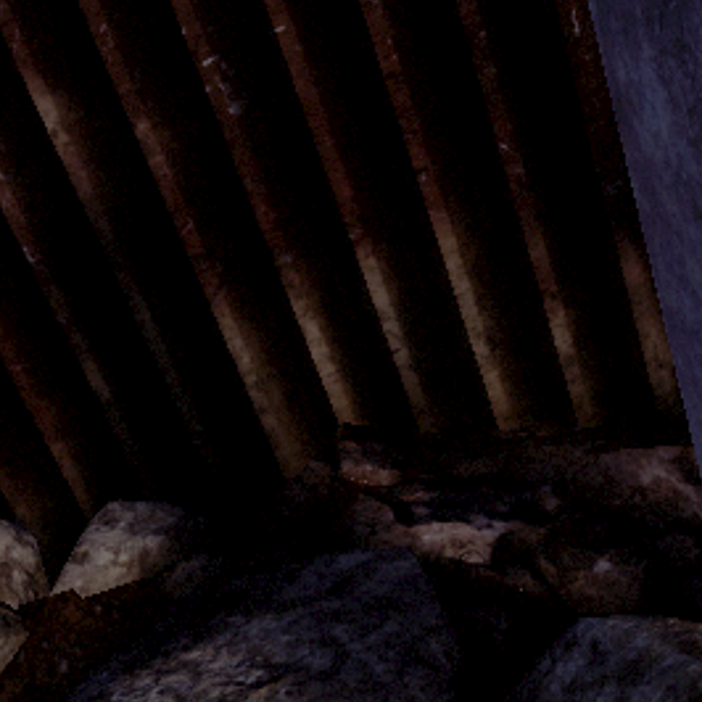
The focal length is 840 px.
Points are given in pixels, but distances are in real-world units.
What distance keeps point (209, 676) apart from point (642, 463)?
2590 millimetres

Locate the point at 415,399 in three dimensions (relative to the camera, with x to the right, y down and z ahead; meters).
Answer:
(0.42, 0.37, 5.69)

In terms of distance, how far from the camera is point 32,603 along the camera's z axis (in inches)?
176

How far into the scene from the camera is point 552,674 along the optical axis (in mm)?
3062

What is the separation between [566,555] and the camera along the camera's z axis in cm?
431

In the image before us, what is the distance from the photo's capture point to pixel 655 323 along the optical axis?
217 inches

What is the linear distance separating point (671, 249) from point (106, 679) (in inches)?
123

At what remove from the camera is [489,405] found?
5.68 metres

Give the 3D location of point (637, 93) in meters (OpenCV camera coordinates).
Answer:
(0.37, -0.32, 1.19)

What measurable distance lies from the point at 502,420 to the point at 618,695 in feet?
10.1

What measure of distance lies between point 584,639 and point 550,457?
88.0 inches

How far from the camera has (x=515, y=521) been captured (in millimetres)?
4566

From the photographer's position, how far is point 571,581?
418 cm

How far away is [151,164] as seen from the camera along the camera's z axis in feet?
17.7

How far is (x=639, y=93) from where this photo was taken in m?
1.18

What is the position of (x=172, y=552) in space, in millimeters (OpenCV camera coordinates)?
(-1060, 1221, 4833)
